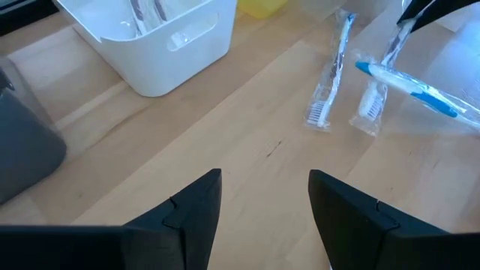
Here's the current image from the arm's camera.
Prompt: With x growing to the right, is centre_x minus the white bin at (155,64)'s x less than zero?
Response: no

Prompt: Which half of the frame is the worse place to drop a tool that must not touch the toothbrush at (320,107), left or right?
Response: right

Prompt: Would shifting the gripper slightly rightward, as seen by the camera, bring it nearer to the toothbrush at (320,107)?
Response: yes

